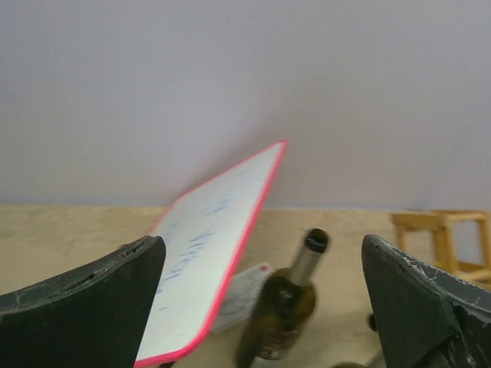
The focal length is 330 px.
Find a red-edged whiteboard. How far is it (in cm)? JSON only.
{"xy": [207, 222], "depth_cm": 47.4}
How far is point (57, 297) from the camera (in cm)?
7.9
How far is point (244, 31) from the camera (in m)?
0.533
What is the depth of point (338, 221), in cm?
84.2
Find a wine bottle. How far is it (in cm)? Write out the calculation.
Position in the image: (284, 308)
Edge pixels: (261, 290), (312, 312)
Size in the image = sqrt((312 - 261)^2 + (312 - 290)^2) = 56 px
Physical size: about 6.6 cm
Depth = focal length * physical size / size in the image = 330 * 6.6 / 56 = 38.9 cm
